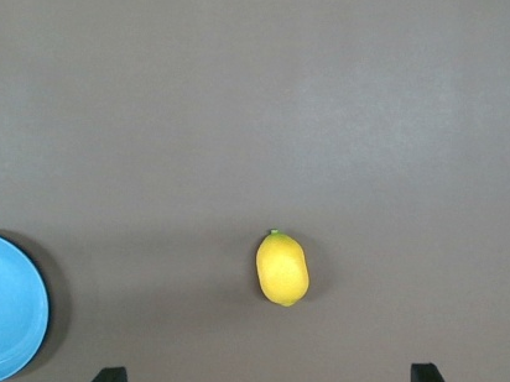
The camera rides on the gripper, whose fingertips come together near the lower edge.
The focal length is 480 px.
[INFO] the smooth oval lemon separation from fingertips: 39.4 cm
